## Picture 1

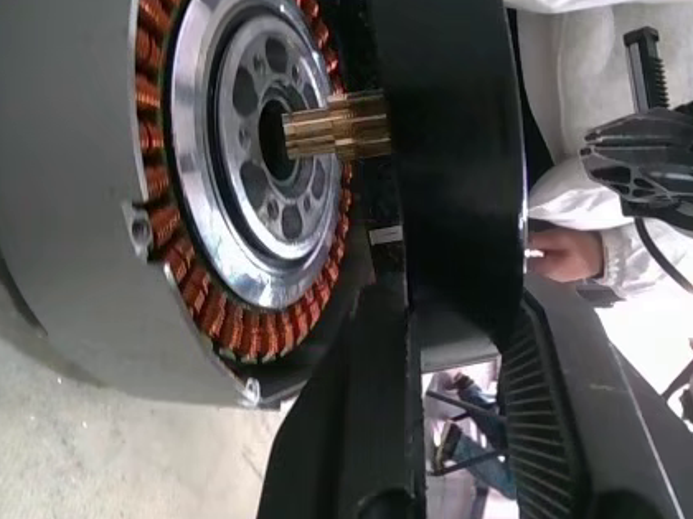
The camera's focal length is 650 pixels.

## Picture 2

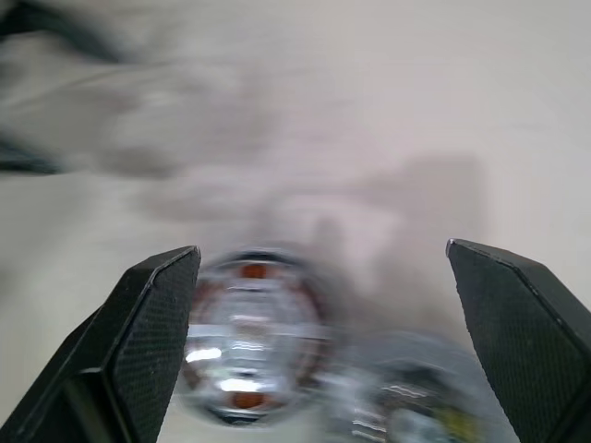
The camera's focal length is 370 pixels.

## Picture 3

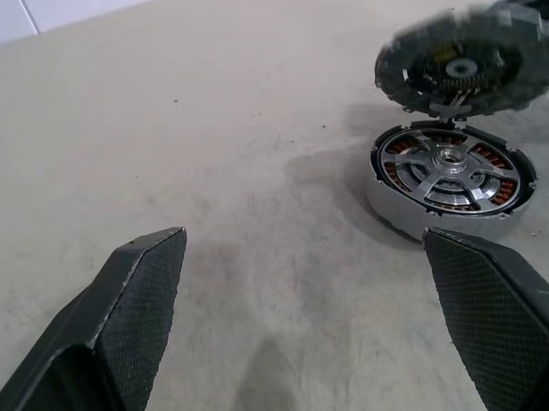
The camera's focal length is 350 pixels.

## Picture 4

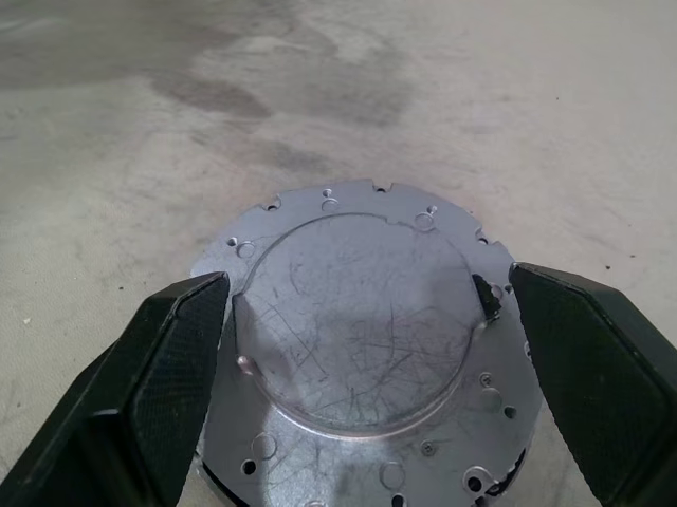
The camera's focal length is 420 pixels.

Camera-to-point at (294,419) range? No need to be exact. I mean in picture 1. Around 7 cm.
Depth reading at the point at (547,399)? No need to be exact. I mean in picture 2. 6 cm, roughly.
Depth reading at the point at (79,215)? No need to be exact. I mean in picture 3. It's 23 cm away.
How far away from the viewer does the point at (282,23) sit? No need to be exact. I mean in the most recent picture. Roughly 27 cm from the viewpoint.
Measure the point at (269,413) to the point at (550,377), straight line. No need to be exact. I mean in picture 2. approx 14 cm
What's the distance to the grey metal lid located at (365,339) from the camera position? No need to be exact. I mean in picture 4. Looks like 10 cm.
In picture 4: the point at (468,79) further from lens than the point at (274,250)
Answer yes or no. yes
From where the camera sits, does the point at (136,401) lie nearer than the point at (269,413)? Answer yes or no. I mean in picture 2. yes
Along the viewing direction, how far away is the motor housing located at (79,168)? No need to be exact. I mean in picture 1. Roughly 8 cm.
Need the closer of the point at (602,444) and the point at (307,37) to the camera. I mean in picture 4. Going with the point at (602,444).
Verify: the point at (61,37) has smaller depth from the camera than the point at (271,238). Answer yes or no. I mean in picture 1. yes
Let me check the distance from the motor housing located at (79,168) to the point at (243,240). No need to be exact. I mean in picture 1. I'd say 4 cm.
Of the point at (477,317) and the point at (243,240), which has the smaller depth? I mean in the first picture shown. It's the point at (477,317).
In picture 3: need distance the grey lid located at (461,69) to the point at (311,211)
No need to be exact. About 11 cm, straight-line.
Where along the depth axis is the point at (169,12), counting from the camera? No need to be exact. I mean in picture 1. Maybe 10 cm.
